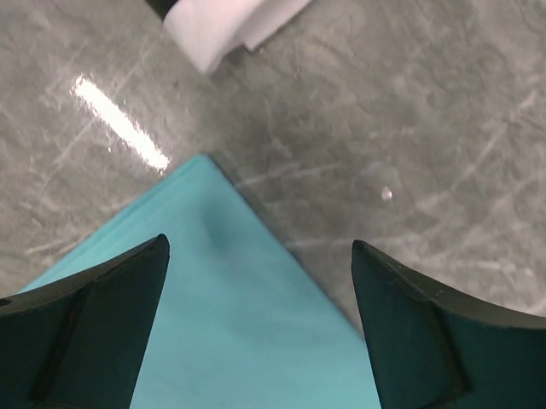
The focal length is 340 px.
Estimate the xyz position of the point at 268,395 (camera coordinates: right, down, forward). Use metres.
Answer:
(-0.003, 0.140, 0.244)

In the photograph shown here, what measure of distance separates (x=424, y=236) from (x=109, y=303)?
178 millimetres

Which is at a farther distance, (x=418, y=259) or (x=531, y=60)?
(x=418, y=259)

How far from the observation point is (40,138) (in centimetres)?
16.8

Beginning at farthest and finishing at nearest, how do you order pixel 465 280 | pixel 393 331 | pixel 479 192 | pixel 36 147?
pixel 465 280 > pixel 479 192 > pixel 36 147 > pixel 393 331

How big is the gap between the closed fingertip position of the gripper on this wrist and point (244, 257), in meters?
0.054

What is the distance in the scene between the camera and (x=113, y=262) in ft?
0.364

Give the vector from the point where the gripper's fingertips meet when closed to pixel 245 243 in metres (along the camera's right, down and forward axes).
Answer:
(-0.010, 0.004, 0.048)

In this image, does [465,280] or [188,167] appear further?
[465,280]

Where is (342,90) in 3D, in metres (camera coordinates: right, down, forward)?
(0.036, -0.059, 0.170)

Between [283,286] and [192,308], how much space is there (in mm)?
60

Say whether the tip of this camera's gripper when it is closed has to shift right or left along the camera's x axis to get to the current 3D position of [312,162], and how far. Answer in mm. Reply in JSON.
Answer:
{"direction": "right", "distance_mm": 28}

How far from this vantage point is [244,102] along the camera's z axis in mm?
169

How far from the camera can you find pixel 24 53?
15.4 centimetres

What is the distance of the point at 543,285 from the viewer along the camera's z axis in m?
0.224

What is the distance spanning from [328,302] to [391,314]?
0.399 feet

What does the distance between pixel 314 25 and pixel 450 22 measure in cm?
6.7

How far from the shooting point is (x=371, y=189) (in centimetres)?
19.0

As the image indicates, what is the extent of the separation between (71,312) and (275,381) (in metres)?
0.196

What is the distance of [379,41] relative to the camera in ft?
0.532

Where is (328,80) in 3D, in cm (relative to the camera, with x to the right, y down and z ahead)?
(2.9, -6.3, 16.7)

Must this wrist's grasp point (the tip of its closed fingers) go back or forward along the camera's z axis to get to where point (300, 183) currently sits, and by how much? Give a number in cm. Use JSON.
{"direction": "forward", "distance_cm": 3.7}

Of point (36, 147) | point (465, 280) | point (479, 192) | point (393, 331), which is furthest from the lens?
point (465, 280)

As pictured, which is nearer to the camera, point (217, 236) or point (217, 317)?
point (217, 236)

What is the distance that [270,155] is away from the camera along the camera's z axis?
0.589 ft

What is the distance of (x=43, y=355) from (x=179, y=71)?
0.439 ft

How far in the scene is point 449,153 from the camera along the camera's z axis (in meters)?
0.186
